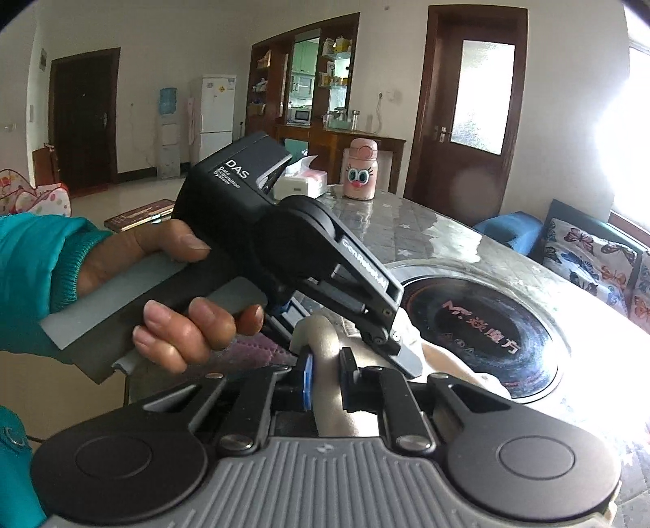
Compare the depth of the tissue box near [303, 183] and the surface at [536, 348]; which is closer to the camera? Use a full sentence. Depth-wise, of the tissue box near [303, 183] and the surface at [536, 348], the nearer is the surface at [536, 348].
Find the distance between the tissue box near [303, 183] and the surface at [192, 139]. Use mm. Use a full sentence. The actual distance between the tissue box near [303, 183] and the surface at [192, 139] is close to 3902 millimeters.
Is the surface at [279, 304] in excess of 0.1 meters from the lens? yes
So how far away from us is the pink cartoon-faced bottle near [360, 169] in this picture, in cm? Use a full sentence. The camera is separated from the pink cartoon-faced bottle near [360, 169] by 69.6 centimeters.
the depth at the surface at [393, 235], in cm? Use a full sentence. From where the picture was taken, the surface at [393, 235] is about 54.5 centimeters away.
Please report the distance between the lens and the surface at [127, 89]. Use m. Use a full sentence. The surface at [127, 89] sits 2.821 meters from the camera.
